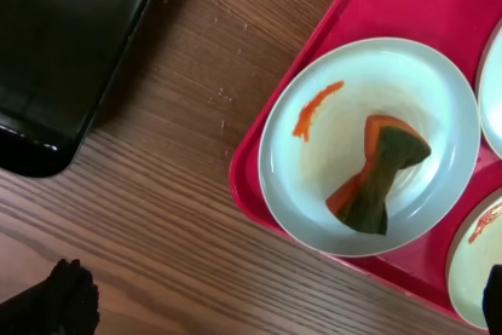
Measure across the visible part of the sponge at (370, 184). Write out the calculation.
Actual size ≈ 9.3 cm
Endpoints: (347, 225), (405, 123)
Apparent size = √((405 - 347)² + (225 - 123)²) = 117 px
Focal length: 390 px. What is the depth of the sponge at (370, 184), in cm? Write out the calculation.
Depth = focal length × actual size / apparent size = 390 × 9.3 / 117 = 31.0 cm
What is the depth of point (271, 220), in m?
0.331
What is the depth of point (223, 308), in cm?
36.0
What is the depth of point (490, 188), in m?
0.369
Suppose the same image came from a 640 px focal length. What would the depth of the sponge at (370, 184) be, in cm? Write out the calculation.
Depth = focal length × actual size / apparent size = 640 × 9.3 / 117 = 50.9 cm
